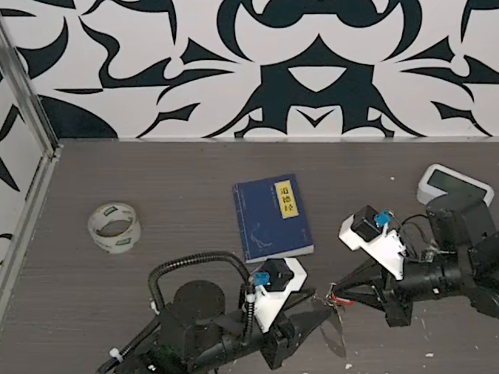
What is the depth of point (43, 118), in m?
1.199
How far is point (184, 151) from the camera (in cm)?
122.4
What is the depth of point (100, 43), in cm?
107.8
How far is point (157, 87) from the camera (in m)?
1.161
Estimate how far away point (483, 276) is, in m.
0.597
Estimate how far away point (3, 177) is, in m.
1.095
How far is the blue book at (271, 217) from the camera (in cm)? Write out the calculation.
Actual span ≈ 12.6 cm
Edges: (239, 222), (303, 212)
Apparent span = √((303 - 239)² + (222 - 212)²) = 65 px
Focal length ≈ 560 px
Depth = focal length × actual span / apparent span = 560 × 12.6 / 65 = 108.6 cm
